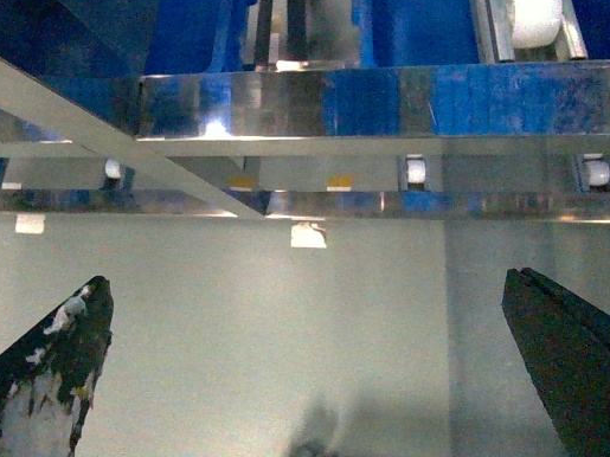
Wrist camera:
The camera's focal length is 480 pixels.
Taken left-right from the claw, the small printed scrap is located 4.5 cm to the left.
